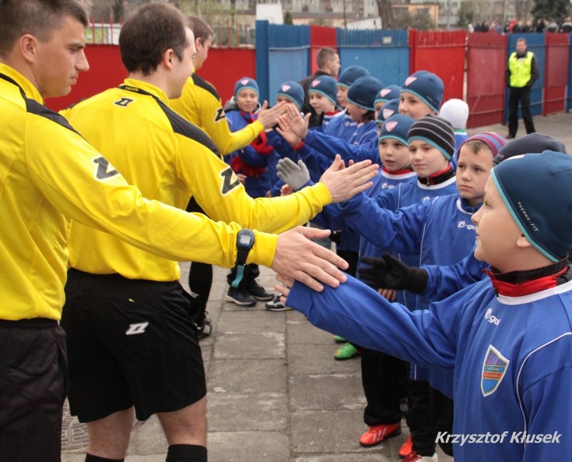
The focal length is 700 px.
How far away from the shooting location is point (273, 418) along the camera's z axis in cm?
446

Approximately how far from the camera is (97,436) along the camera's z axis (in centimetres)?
306

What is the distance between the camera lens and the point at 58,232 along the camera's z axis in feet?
8.02

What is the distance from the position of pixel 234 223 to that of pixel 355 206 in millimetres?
1183

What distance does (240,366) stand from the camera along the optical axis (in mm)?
5270

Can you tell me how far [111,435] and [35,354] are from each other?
90 cm

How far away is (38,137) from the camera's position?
2225 millimetres

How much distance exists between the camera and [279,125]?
5.18m

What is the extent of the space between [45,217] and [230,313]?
4.24 metres

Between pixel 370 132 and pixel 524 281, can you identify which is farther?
pixel 370 132

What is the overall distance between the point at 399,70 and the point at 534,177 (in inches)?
576

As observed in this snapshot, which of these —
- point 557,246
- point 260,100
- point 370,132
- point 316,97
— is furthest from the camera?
point 260,100

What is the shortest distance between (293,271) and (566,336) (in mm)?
945

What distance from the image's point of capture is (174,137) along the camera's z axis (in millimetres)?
2951

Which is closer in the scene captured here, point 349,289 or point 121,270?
point 349,289

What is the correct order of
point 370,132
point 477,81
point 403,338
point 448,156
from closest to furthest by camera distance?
point 403,338 < point 448,156 < point 370,132 < point 477,81

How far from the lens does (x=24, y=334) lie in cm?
229

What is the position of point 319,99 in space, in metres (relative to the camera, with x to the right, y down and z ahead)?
(0.37, -1.45, 7.77)

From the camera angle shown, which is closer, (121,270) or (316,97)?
(121,270)

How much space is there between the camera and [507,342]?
79.4 inches

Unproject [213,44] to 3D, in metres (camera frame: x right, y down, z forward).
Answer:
(-1.43, -3.65, 13.77)

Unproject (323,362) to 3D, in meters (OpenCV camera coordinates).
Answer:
(0.28, 1.01, 5.36)

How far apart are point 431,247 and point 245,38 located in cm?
1093
